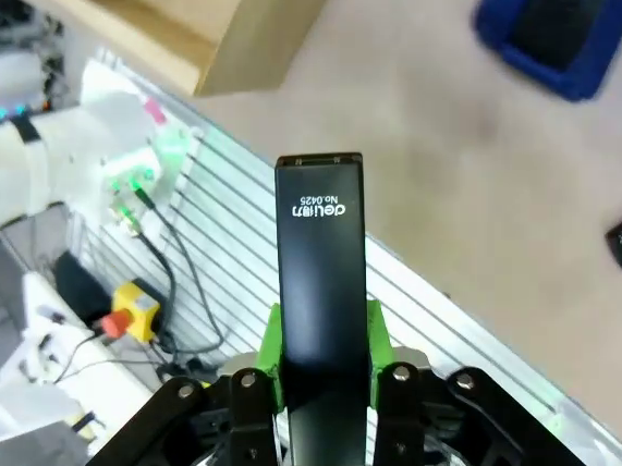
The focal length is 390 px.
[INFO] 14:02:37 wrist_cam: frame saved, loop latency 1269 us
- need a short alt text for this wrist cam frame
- Gripper holding a black stapler over a workbench
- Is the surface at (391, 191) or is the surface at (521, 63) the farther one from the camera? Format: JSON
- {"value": "surface at (391, 191)"}
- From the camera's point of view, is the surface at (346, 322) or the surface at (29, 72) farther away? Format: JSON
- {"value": "surface at (29, 72)"}
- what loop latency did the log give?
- 1269 us
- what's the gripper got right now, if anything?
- It's holding a black Deli stapler between its green-padded fingers.
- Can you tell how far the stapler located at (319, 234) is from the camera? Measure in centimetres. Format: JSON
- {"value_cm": 12.9}
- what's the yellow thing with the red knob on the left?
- An emergency stop button
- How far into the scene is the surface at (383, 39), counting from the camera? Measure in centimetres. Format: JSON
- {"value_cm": 22.2}
